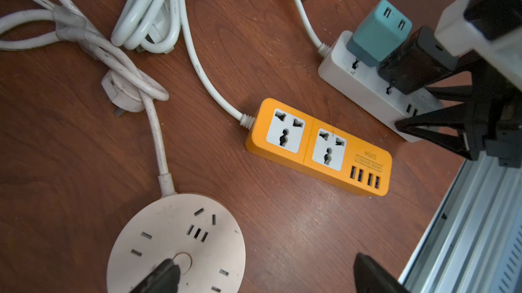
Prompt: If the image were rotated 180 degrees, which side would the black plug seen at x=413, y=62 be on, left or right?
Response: left

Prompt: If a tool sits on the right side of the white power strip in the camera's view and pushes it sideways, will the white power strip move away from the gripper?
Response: no

